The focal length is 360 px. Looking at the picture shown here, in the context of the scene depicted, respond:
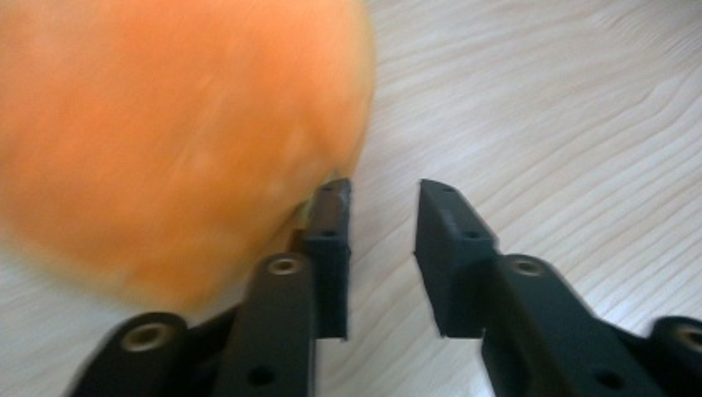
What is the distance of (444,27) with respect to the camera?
22.2 cm

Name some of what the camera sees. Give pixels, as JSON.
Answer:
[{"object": "ball", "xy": [168, 139]}]

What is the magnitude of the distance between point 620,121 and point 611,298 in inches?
3.91

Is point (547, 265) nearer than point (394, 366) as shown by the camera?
Yes

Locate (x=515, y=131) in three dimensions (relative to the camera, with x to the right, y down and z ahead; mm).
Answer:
(86, -35, 186)

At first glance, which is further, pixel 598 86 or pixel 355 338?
pixel 598 86

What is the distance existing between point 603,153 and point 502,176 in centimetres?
5.6

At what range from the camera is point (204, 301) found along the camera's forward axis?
0.457 feet

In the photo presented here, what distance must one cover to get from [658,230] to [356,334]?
145 mm

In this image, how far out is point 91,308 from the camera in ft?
0.464

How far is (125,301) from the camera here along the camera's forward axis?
0.138m

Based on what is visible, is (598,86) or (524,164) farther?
(598,86)

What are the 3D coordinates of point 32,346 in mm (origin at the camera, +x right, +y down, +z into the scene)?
(-124, 58, 139)

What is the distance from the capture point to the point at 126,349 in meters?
0.054

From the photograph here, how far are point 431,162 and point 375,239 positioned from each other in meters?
0.049

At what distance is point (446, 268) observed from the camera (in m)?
0.081

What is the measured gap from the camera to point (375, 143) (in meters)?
0.182

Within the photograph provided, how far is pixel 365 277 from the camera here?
15.2cm
